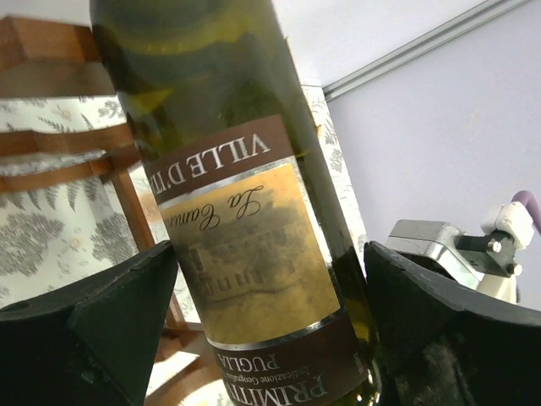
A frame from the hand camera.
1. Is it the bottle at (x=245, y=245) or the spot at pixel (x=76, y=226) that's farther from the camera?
spot at pixel (x=76, y=226)
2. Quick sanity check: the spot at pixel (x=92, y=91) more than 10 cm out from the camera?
yes
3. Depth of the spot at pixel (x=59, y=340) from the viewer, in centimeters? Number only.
6.7
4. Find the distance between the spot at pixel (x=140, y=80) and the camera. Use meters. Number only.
0.116
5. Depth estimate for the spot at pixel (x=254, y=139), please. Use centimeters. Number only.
11.1
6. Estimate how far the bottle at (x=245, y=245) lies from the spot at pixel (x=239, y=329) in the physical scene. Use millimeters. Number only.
30
